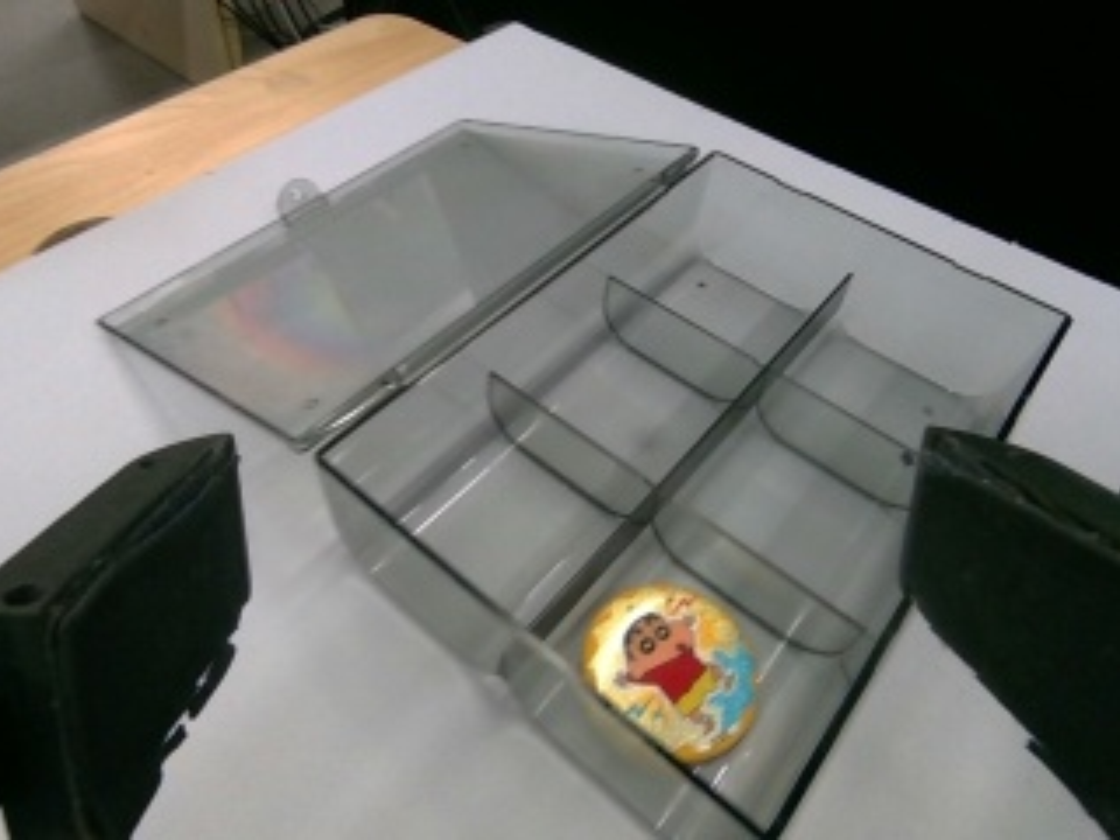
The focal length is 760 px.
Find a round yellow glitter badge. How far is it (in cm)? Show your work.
Position in the image: (670, 663)
Opposite edges: (607, 606), (748, 727)
Apparent size = √((748 - 607)² + (727 - 606)²) = 186 px
Actual size ≈ 4.3 cm
Depth = focal length × actual size / apparent size = 760 × 4.3 / 186 = 17.6 cm
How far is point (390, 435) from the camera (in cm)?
19.6
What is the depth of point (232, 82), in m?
0.40
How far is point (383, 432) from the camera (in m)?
0.19
